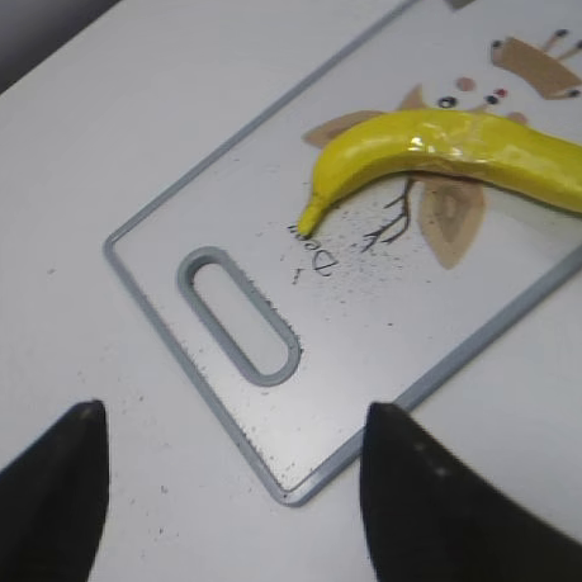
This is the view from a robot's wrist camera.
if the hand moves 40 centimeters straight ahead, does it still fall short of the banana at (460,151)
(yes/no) No
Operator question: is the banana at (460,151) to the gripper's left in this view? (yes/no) No
